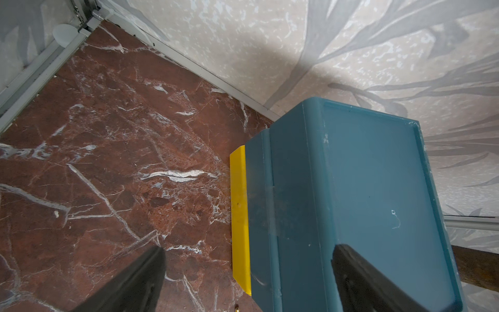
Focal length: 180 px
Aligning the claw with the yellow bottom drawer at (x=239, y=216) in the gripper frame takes 1.4 centimeters to the left and 11.5 centimeters down.
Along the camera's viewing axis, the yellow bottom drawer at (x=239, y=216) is 27.2 centimeters out.
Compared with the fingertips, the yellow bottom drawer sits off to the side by 1.4 centimeters to the left.
